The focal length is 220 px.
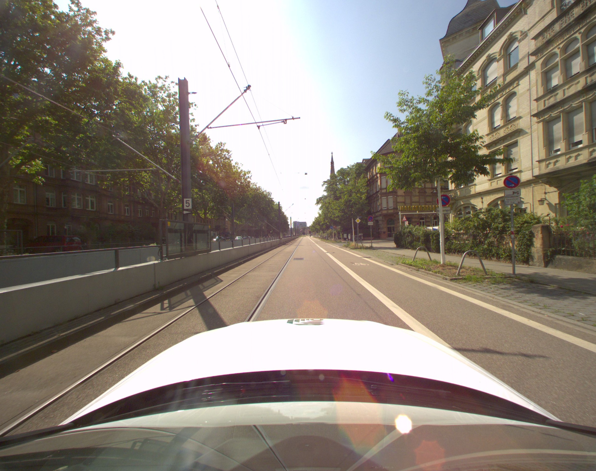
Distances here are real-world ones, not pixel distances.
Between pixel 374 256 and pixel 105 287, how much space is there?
13340mm

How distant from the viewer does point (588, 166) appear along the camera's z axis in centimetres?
1066

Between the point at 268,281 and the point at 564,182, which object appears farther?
the point at 564,182

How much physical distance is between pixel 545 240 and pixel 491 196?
11.3 m

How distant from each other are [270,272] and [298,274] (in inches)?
47.7

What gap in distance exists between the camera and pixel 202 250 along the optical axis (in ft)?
28.8

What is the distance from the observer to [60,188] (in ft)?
95.2

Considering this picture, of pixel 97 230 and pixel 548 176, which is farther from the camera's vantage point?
pixel 97 230

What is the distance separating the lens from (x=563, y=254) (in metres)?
7.77

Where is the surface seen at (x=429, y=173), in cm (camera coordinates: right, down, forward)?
(462, -215, 810)

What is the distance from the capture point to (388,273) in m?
8.45

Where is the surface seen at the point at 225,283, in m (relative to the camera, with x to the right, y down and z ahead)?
(-2.48, 1.58, 7.19)

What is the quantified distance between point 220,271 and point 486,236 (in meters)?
12.6

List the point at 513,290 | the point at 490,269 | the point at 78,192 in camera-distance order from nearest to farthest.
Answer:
1. the point at 513,290
2. the point at 490,269
3. the point at 78,192

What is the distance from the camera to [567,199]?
1052 cm

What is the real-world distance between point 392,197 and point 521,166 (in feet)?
79.8

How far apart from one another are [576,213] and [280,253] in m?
17.0

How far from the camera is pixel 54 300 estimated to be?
11.8 ft

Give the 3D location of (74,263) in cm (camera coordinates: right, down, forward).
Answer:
(-1182, 151, 1160)

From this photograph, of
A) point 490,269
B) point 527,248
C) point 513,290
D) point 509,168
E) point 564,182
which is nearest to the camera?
point 513,290

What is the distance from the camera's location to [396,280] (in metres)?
7.16

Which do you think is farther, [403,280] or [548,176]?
[548,176]

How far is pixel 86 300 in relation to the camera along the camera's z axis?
4.10 meters
